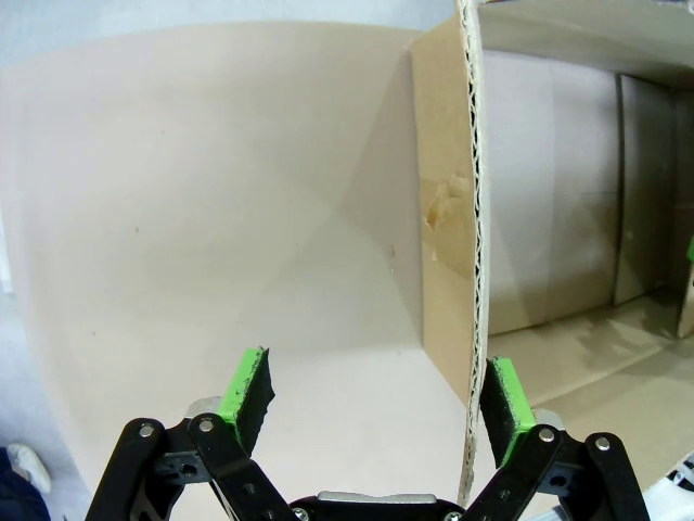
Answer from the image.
Depth to pixel [28, 113], please.
A. 154 centimetres
B. 21 centimetres
C. 41 centimetres
D. 80 centimetres
=> B
how far away is pixel [28, 113] from pixel [528, 208]
A. 42 centimetres
B. 24 centimetres
=> A
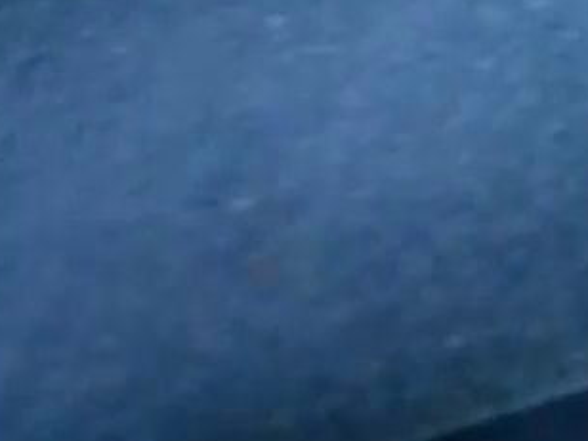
Depth to pixel [176, 279], please.
A. 2 centimetres
B. 10 centimetres
C. 6 centimetres
D. 3 centimetres
=> C
how far away is pixel [165, 306] from pixel [428, 275]
Roughly is fine.
=> 2 centimetres
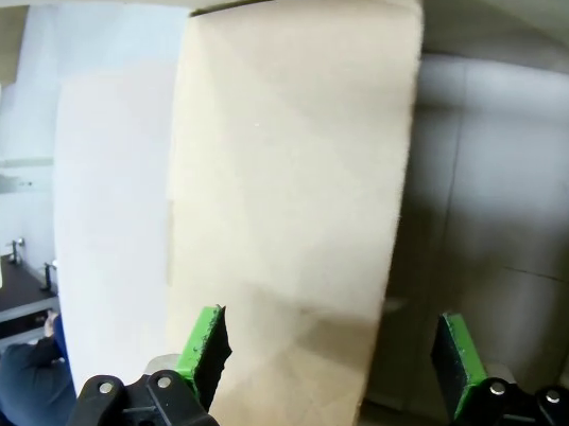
Depth to pixel [316, 54], please.
A. 2 centimetres
B. 4 centimetres
C. 13 centimetres
D. 7 centimetres
=> C
how far away is pixel [365, 297] from pixel [292, 341]
A. 9 centimetres
B. 4 centimetres
=> B
